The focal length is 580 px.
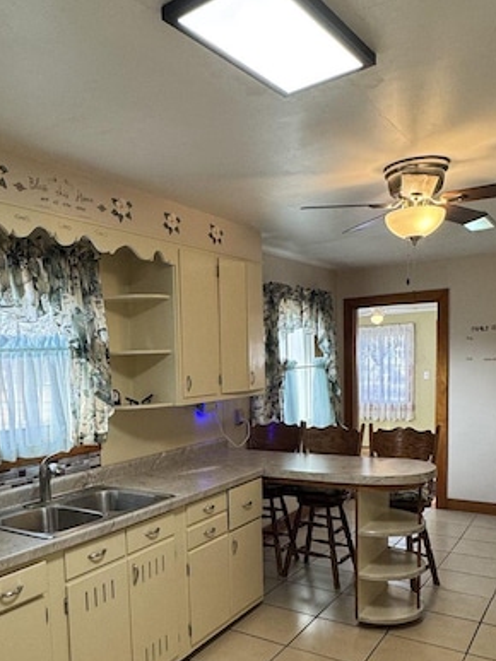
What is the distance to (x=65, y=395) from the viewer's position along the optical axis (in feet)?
9.58

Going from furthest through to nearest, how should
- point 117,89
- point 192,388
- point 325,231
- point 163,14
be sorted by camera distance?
point 325,231, point 192,388, point 117,89, point 163,14

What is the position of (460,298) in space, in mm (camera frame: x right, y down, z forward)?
(1957, -236, 5844)

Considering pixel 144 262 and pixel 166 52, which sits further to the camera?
pixel 144 262

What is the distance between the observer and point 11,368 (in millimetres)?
2673

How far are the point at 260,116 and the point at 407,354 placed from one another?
6050mm

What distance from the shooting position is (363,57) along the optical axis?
6.22ft

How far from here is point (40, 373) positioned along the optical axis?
2820 millimetres

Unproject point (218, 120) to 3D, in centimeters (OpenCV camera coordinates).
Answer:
(-13, -76, 232)

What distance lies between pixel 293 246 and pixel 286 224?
3.01 feet

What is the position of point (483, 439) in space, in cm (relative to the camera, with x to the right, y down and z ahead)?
(219, 109, 567)

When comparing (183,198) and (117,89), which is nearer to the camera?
(117,89)

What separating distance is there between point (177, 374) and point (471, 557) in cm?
281

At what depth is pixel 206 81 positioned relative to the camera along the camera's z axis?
1995 mm

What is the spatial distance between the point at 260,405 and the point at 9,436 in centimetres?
247

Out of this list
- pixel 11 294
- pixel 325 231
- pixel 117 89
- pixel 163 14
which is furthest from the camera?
pixel 325 231

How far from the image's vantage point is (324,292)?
603 cm

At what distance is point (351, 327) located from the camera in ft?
20.9

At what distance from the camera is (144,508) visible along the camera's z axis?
8.32 ft

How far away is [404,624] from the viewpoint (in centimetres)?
321

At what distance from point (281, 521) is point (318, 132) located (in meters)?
3.32

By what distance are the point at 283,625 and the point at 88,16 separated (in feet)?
9.89

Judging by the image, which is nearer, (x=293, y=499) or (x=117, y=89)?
(x=117, y=89)
